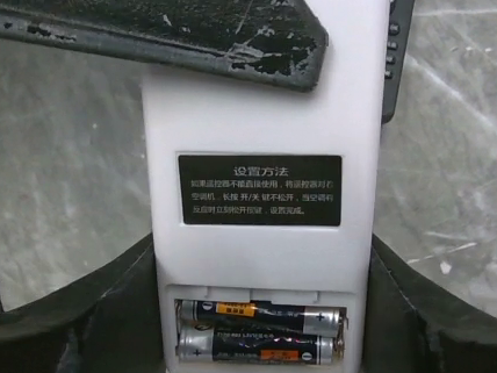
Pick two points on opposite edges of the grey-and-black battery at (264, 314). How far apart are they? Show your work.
Actual size ~ 4.1 cm
Opposite edges: (179, 305), (342, 323)
Size in the image = sqrt((342 - 179)**2 + (323 - 305)**2) = 164 px
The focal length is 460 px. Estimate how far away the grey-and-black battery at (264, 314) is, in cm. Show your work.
Distance = focal length * actual size / size in the image = 460 * 4.1 / 164 = 11.5 cm
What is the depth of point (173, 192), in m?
0.107
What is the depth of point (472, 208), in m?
0.260
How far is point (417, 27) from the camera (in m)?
0.262
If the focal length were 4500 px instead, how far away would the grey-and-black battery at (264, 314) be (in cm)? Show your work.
Distance = focal length * actual size / size in the image = 4500 * 4.1 / 164 = 112.5 cm
